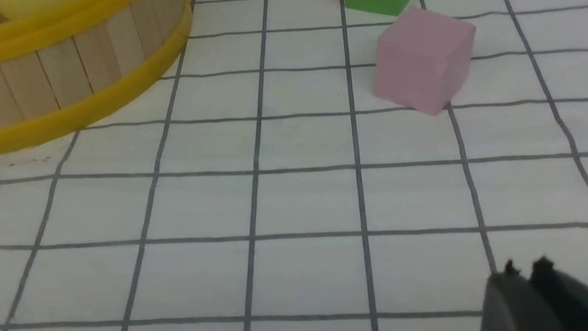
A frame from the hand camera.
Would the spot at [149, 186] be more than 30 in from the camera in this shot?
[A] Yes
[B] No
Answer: [B]
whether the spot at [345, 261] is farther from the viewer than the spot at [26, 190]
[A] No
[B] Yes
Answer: [A]
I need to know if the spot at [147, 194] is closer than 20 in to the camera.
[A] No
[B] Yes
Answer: [B]
